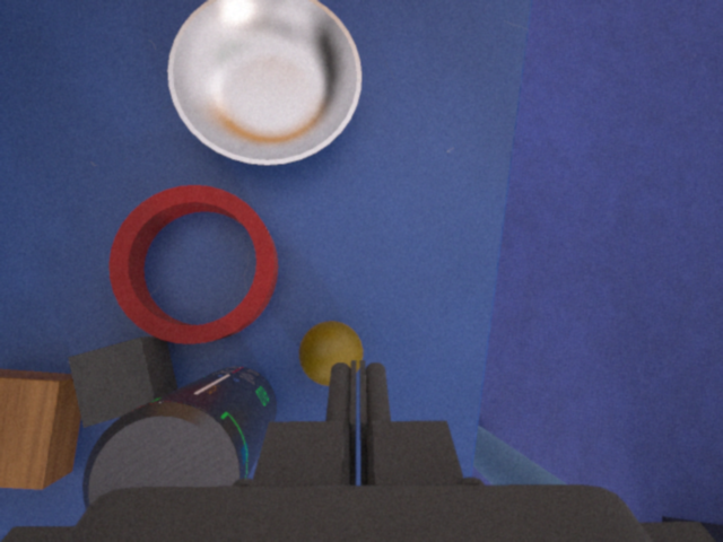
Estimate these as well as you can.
1. The can located at column 185, row 436 and the ball located at column 329, row 349: how much farther off is the second one? Measure in cm. Tell me briefly.
10.1 centimetres, approximately.
2. does the block located at column 36, row 428 sit closer to the lens than the bowl located at column 264, row 78 does
Yes.
3. Range to the cube located at column 121, row 377? Measure in cm. Tell me briefly.
Approximately 24.1 centimetres.
